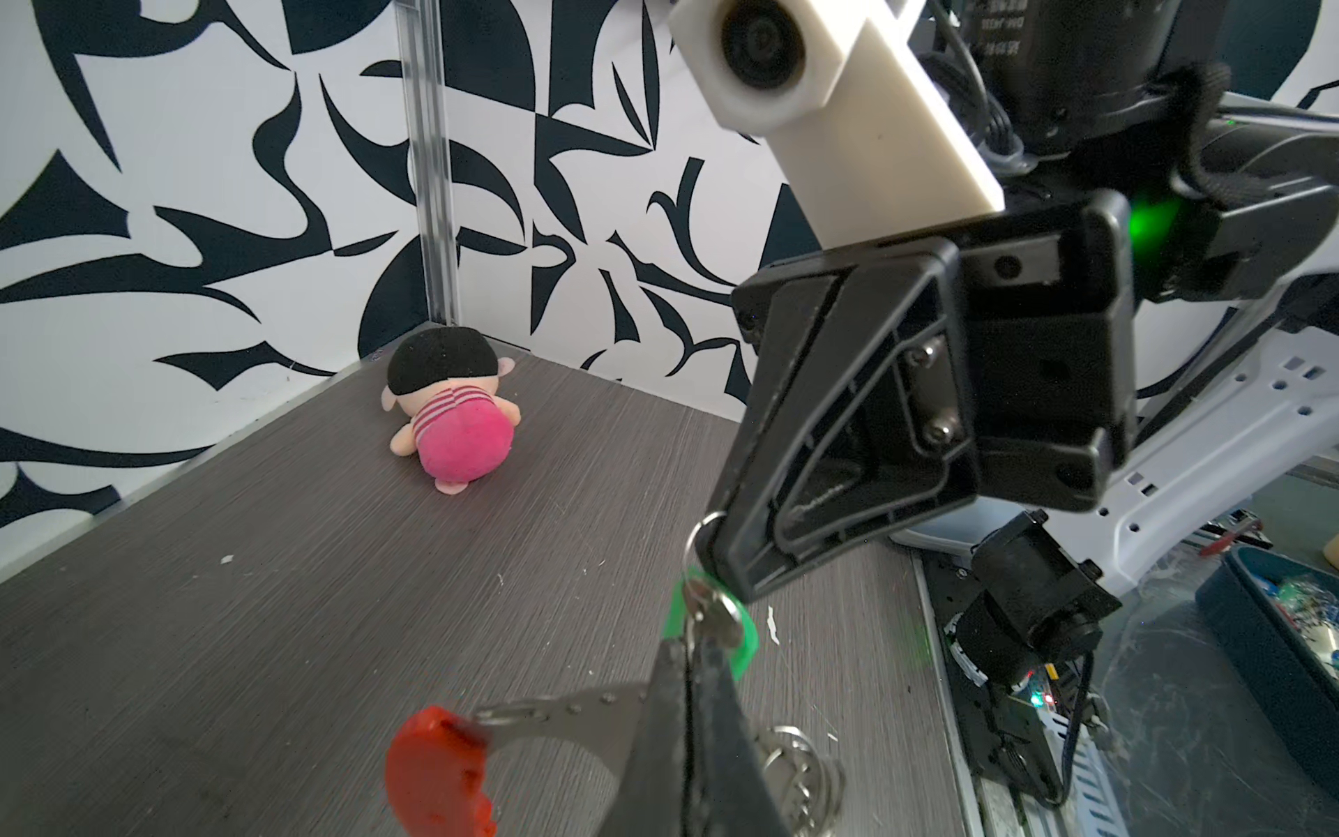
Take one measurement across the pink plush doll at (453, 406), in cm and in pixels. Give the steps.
True size ≈ 16.9 cm
Edges: (393, 356), (508, 453)
Size in the image = √((508 - 393)² + (453 - 356)²) = 150 px
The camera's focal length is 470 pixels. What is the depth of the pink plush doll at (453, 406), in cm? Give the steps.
Distance from the camera = focal length × true size / size in the image = 470 × 16.9 / 150 = 53.0 cm
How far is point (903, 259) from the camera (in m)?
0.111
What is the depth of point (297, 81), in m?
0.475
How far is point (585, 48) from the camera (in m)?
0.553
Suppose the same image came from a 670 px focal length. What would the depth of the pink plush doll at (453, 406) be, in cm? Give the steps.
Distance from the camera = focal length × true size / size in the image = 670 × 16.9 / 150 = 75.5 cm
